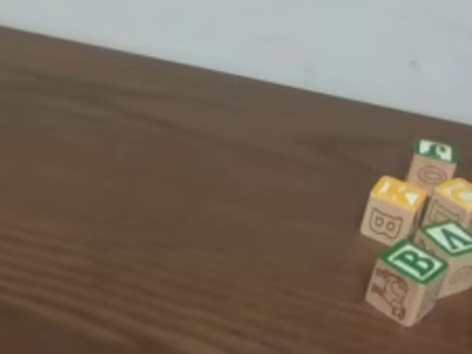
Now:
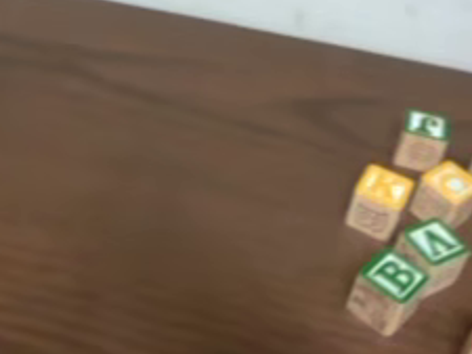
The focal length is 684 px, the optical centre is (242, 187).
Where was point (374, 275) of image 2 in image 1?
[393, 260]
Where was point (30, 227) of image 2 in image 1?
[45, 216]
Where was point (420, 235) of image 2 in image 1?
[437, 232]
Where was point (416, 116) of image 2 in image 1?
[425, 143]
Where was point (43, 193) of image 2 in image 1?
[59, 191]
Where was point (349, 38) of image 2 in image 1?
[355, 92]
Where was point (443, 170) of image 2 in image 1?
[455, 184]
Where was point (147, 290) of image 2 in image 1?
[162, 274]
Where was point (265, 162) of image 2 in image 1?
[278, 180]
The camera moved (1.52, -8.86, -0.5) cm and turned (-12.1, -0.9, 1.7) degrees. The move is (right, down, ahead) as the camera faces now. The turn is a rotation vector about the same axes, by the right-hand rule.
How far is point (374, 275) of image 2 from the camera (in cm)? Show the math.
Match in image 1: (393, 260)
Lens distortion: small
Without the rotation = (393, 260) rotated by (12.1, 0.9, -1.7) degrees = (404, 110)
Shift in y = 110 - 275 = -165 px
Pixels from centre = 110 - 187 = -77 px
Depth = (focal length * move down - pixels from centre * move ahead) / shift = (684 * (-8.86) - (-77) * (-0.5)) / (-165) = (-6060.24 - 38.5) / (-165) = -6098.74 / (-165) = 37.0 cm
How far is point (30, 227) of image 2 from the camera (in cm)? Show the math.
Match in image 1: (45, 216)
Lens distortion: small
Without the rotation = (45, 216) rotated by (12.1, 0.9, -1.7) degrees = (53, 76)
Shift in y = 76 - 227 = -151 px
Pixels from centre = 76 - 187 = -111 px
Depth = (focal length * move down - pixels from centre * move ahead) / shift = (684 * (-8.86) - (-111) * (-0.5)) / (-151) = (-6060.24 - 55.5) / (-151) = -6115.74 / (-151) = 40.5 cm
